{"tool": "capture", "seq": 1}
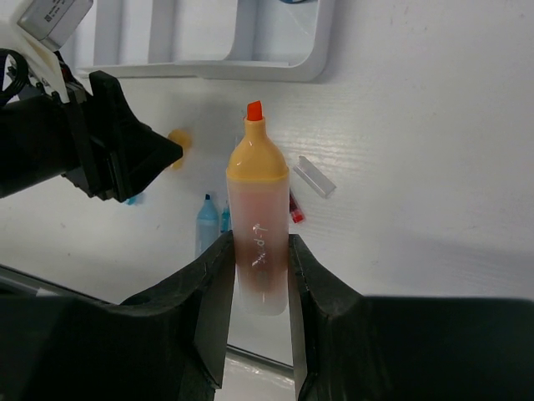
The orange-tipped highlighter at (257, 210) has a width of 23 millimeters.
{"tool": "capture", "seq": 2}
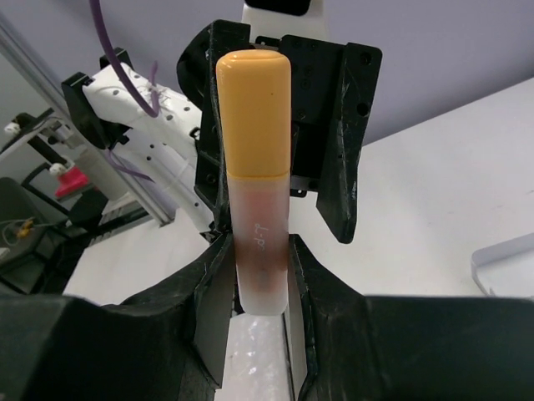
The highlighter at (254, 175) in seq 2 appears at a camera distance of 118 millimeters.
